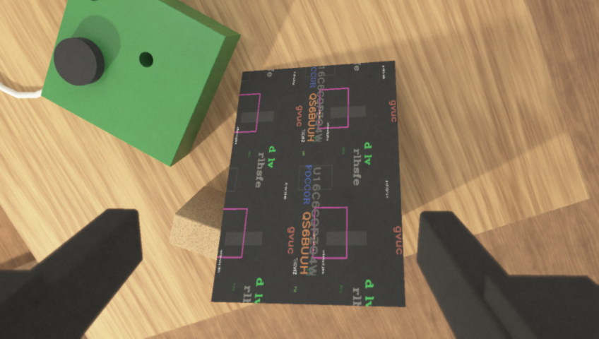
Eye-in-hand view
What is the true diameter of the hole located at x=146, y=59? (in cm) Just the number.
1.2
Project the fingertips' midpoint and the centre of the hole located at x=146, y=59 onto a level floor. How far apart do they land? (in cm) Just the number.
14.9
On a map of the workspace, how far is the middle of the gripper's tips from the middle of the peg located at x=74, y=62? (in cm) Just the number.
19.9
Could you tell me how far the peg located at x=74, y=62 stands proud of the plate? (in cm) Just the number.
1.1
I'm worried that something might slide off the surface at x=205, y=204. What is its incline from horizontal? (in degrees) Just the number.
90
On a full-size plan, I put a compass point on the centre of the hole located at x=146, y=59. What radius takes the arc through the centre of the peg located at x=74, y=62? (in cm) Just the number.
5.2
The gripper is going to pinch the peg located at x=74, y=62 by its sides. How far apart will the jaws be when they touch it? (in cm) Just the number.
3.5
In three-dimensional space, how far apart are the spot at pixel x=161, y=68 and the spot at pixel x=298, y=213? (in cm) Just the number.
15.2
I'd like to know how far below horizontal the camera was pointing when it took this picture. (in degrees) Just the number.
69
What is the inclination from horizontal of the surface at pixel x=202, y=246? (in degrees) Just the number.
0
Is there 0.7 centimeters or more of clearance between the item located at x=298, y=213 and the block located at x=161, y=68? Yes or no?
Yes
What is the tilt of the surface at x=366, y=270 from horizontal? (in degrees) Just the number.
44
